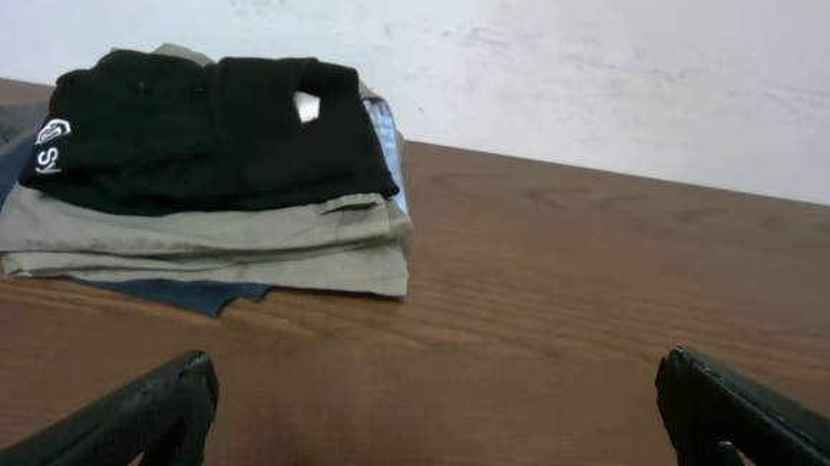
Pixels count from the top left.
the dark fabric @ 201,296 left/right of gripper = Left.
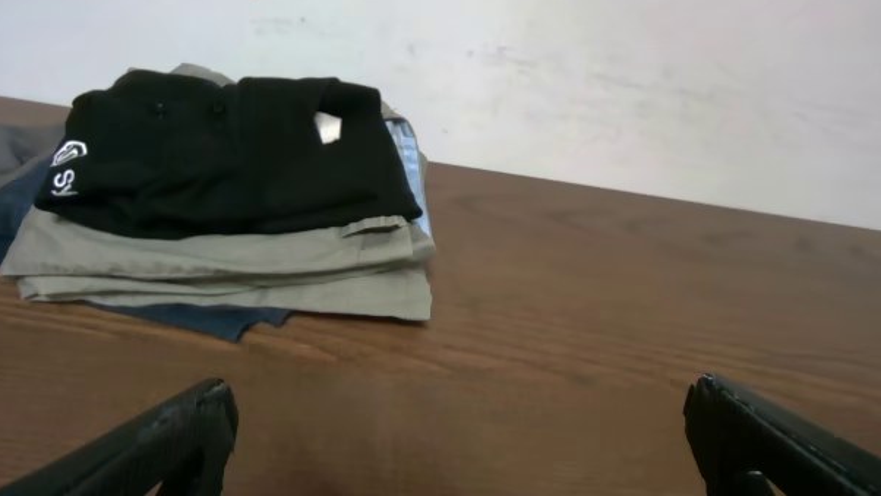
the dark fabric @ 223,321 left/right of gripper = Left.
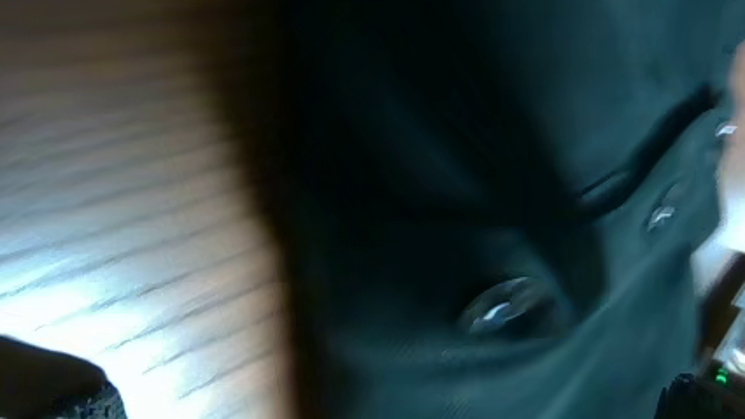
the black garment @ 519,21 left/right of gripper = Right.
